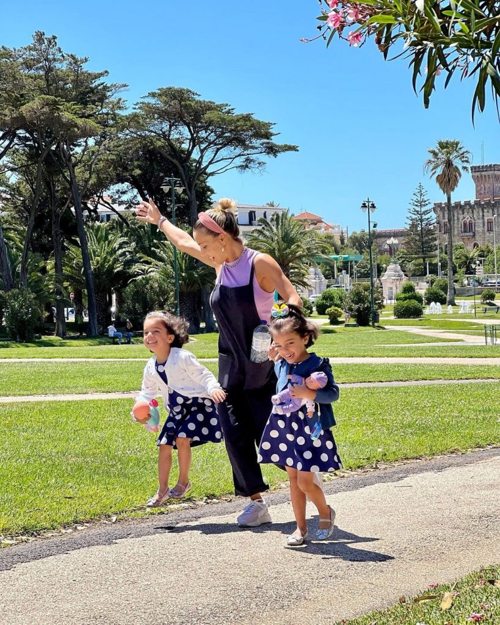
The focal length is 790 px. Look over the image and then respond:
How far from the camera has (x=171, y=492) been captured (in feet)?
17.3

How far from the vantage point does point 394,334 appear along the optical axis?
31.1m

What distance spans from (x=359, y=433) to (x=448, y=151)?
66.0 meters

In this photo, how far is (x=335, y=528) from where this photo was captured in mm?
4629

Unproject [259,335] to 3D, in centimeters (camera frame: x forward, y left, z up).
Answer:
(446, -5, -13)

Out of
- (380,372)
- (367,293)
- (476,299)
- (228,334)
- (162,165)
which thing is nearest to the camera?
(228,334)

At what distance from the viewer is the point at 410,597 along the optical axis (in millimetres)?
3484

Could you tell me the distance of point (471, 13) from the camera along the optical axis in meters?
2.73

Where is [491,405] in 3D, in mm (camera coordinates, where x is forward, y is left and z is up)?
(10016, -3049, -1174)

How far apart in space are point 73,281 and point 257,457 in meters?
43.7

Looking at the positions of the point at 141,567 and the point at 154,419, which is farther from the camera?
the point at 154,419

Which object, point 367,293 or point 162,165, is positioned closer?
point 367,293

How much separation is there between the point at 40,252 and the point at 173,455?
1793 inches

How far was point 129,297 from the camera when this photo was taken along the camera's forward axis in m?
44.1

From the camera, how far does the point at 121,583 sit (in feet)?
12.2

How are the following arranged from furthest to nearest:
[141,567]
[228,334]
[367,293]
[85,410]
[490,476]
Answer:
1. [367,293]
2. [85,410]
3. [490,476]
4. [228,334]
5. [141,567]

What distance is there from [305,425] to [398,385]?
8641mm

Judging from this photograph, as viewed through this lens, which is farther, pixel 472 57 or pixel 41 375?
pixel 41 375

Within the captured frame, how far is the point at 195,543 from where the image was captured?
4.37 metres

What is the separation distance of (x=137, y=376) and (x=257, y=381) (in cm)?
996

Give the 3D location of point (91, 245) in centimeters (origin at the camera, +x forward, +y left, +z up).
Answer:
(4666, 929, 393)

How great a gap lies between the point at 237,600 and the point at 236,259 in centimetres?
202

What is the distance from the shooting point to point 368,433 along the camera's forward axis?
809 cm
